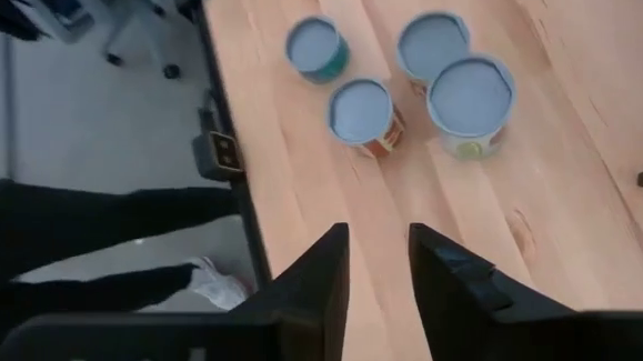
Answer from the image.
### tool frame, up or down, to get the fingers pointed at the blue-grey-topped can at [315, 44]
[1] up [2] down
1

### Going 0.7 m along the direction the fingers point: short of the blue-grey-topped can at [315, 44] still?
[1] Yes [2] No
2

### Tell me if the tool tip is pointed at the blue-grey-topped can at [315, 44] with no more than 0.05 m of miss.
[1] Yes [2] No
2

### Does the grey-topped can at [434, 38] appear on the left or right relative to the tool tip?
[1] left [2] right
2

